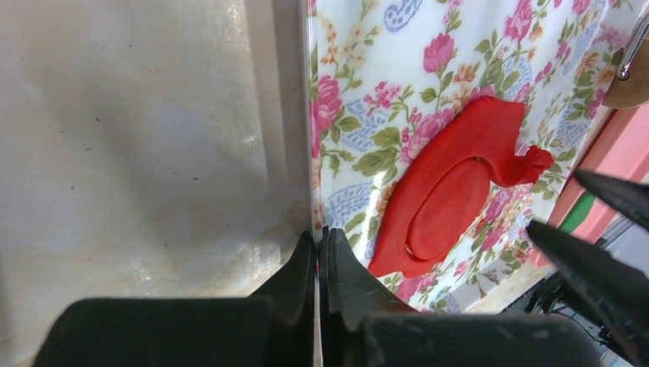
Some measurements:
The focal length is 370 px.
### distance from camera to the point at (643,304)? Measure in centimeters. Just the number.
16.2

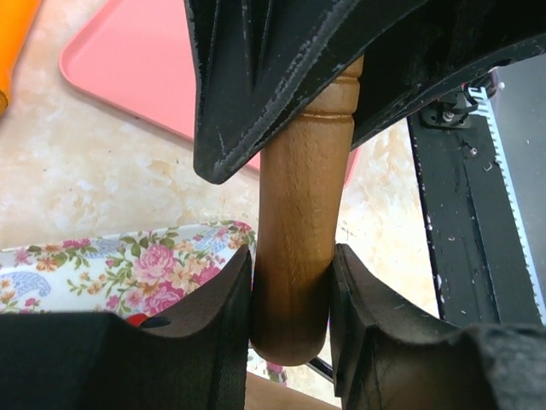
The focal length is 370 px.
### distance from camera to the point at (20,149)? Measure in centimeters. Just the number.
33.4

